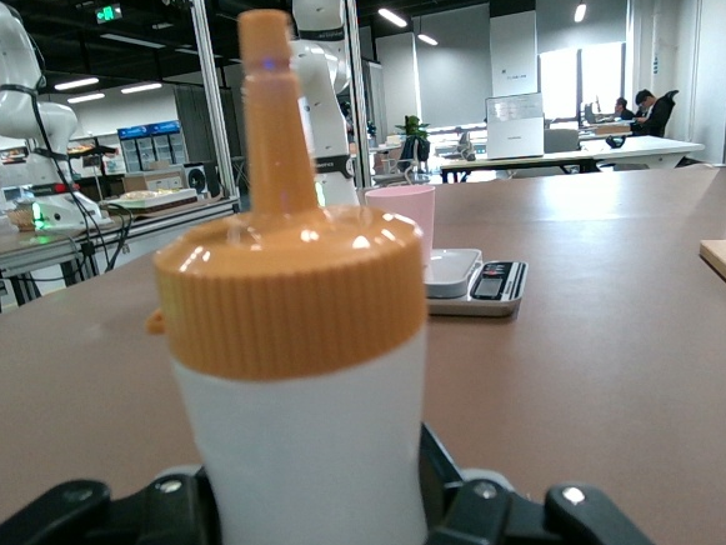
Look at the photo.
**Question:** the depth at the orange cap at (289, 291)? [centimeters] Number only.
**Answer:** 8.8

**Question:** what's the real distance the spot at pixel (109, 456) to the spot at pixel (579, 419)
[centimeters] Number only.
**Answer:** 29.7

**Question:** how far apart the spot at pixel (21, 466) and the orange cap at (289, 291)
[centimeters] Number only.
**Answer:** 32.5

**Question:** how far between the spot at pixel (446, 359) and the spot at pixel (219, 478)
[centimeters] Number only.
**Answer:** 30.0

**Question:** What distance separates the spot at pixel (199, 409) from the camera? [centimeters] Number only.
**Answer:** 10.3

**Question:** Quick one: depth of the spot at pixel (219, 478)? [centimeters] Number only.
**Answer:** 11.1

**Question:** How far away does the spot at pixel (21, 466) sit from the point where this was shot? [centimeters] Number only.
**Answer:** 31.1

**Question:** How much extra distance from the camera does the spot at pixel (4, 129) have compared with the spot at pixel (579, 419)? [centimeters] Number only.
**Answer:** 112.0

